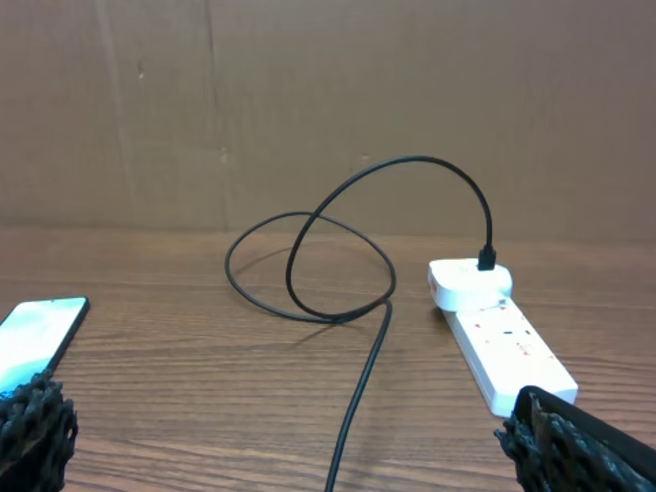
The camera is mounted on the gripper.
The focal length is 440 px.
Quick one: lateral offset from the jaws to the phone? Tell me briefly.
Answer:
From here, 9.8 inches to the left.
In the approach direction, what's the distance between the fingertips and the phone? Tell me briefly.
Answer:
It's 9.8 inches.
